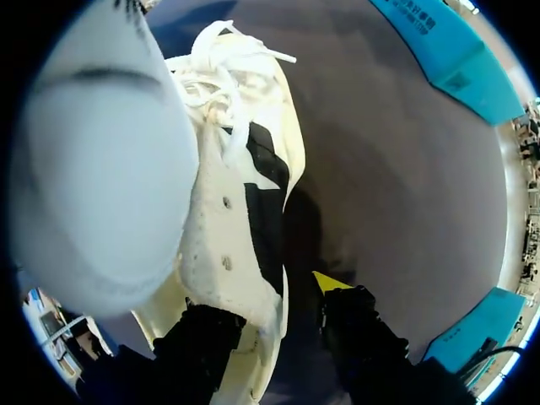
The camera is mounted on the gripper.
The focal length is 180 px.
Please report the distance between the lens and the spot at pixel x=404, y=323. About 5.7 inches
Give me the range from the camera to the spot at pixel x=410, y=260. About 5.7 inches
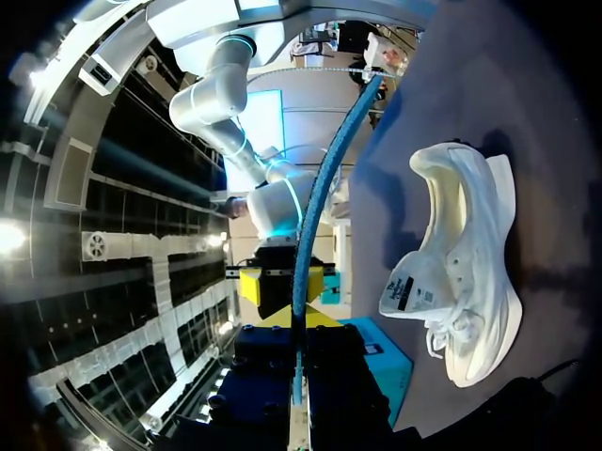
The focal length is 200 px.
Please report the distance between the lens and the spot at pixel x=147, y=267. About 128.0 inches
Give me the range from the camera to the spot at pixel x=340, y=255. About 66.9 inches
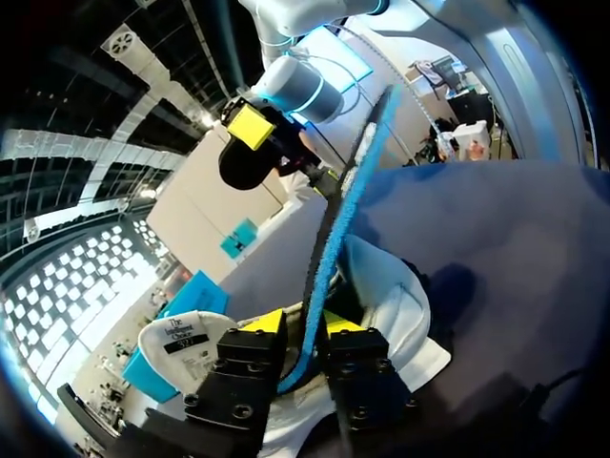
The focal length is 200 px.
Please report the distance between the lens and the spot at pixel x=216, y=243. About 89.3 inches
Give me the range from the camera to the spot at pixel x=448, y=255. About 7.1 inches
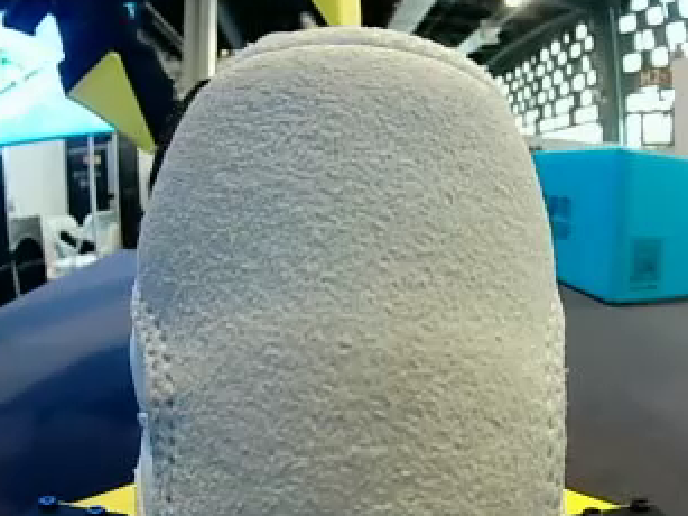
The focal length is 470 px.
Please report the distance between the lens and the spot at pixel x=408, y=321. About 2.4 inches
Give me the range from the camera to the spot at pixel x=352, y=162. About 2.5 inches
